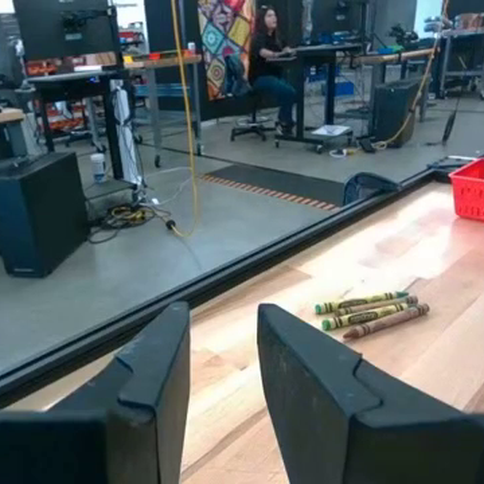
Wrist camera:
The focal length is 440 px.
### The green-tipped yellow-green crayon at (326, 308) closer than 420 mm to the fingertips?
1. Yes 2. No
1. Yes

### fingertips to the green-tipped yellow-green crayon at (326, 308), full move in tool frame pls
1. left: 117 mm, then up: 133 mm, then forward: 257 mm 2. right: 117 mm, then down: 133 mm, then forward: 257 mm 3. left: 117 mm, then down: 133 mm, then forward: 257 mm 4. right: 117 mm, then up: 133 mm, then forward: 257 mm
2. right: 117 mm, then down: 133 mm, then forward: 257 mm

